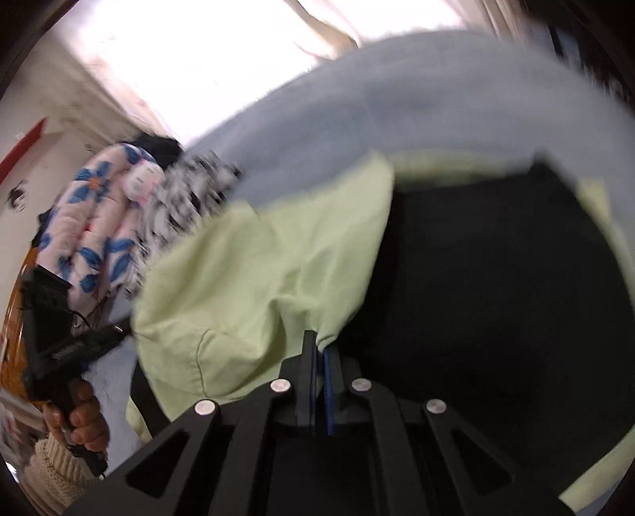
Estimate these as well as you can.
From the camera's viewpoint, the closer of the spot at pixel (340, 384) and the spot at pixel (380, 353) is the spot at pixel (340, 384).
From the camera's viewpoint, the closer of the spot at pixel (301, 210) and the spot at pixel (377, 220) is the spot at pixel (377, 220).
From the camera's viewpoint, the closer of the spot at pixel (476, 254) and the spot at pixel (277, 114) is the spot at pixel (476, 254).
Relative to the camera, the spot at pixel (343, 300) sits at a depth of 5.3 inches.
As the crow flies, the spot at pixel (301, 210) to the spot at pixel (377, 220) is 3.6 inches.
